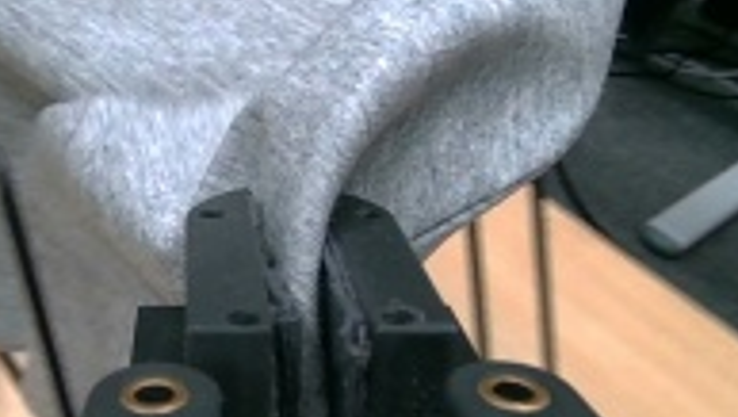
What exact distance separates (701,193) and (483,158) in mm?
1473

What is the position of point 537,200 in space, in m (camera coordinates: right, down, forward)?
(0.082, -0.004, 0.442)

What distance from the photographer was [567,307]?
0.401 metres

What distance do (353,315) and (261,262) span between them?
0.041ft

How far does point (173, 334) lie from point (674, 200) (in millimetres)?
1544

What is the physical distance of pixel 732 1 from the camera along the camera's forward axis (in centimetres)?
193.9

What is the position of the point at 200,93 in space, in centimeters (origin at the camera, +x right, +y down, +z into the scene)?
(-3.4, -2.3, 16.2)

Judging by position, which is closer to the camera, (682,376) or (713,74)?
(682,376)

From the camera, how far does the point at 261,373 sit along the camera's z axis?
78 mm

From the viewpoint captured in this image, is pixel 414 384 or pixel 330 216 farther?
pixel 330 216

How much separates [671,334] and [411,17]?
0.322m

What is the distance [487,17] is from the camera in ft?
0.416

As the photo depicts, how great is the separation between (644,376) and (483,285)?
7.6 cm

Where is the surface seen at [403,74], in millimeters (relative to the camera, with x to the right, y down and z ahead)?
(4, -17, 111)

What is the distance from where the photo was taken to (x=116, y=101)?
16.1 centimetres

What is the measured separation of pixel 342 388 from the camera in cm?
8.6

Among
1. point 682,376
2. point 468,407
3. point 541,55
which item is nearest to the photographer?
point 468,407

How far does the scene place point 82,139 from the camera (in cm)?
15.4

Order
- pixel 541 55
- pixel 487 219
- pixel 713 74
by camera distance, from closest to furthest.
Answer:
pixel 541 55, pixel 487 219, pixel 713 74

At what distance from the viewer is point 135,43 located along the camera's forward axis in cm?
16.6

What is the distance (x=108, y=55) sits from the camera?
164 mm

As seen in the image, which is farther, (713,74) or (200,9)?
(713,74)
